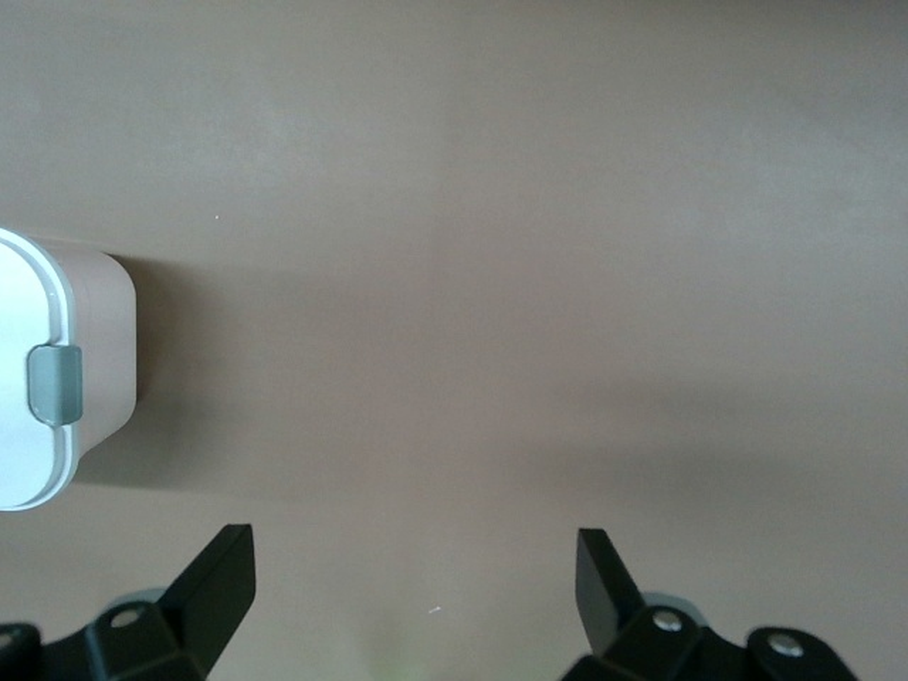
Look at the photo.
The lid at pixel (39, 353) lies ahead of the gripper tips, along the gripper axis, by 0.263 meters.
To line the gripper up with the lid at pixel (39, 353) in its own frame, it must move 0.021 meters up.
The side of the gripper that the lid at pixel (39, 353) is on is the left.
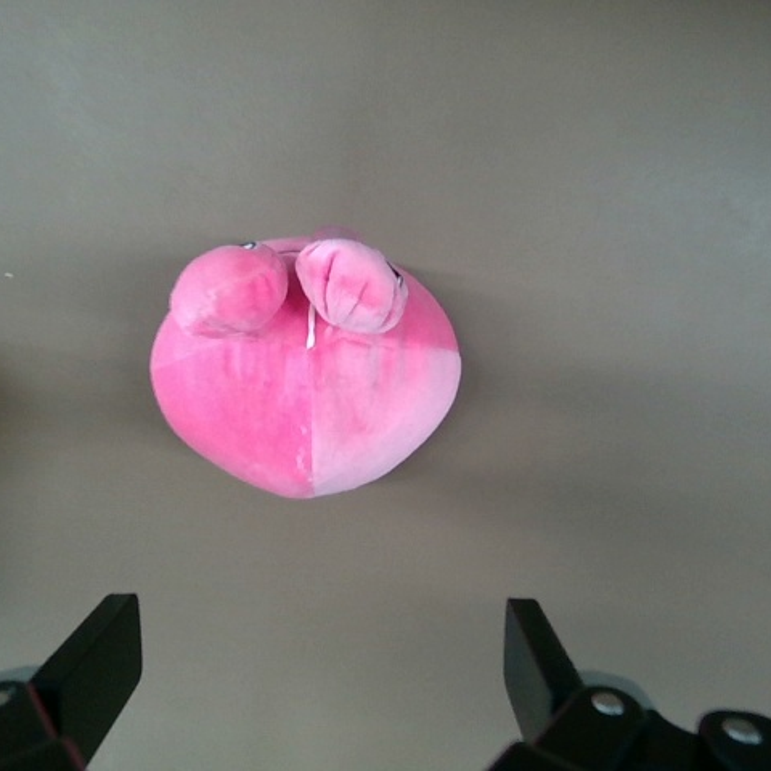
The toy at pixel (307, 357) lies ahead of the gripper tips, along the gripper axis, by 0.161 meters.
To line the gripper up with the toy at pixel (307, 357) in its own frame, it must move 0.057 meters up.
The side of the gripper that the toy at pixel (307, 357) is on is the left.
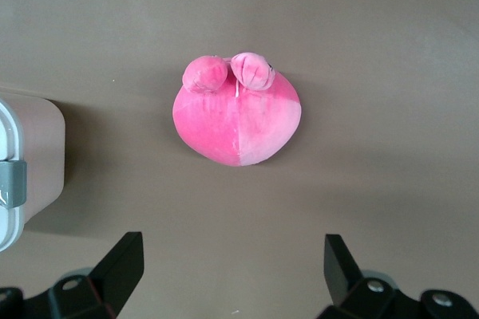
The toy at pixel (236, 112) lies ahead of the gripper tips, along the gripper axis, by 0.241 meters.
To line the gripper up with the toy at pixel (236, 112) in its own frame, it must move 0.055 meters up.
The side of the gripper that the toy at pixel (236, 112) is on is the left.
